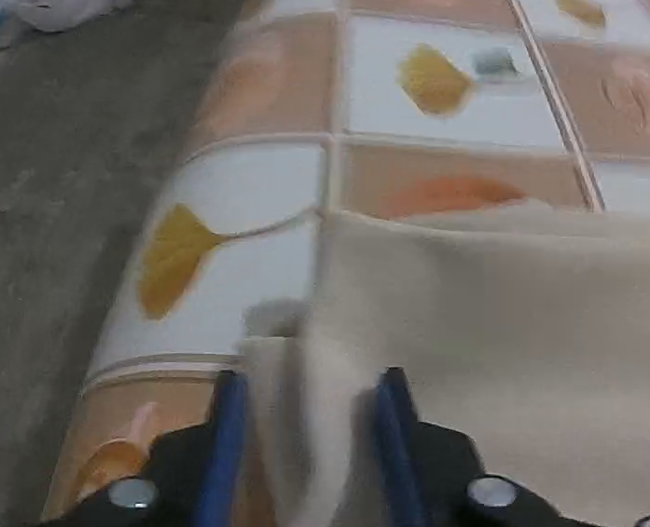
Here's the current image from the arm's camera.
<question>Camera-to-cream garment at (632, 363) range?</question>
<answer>116mm</answer>
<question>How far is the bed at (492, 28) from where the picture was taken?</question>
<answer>278mm</answer>
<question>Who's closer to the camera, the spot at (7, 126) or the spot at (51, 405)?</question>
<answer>the spot at (51, 405)</answer>
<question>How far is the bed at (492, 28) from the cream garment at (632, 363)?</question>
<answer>220mm</answer>
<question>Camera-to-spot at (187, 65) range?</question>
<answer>1116mm</answer>
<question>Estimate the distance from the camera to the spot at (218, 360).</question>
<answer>163mm</answer>
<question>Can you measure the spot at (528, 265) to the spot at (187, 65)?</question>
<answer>1119mm</answer>
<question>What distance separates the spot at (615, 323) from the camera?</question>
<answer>119mm</answer>
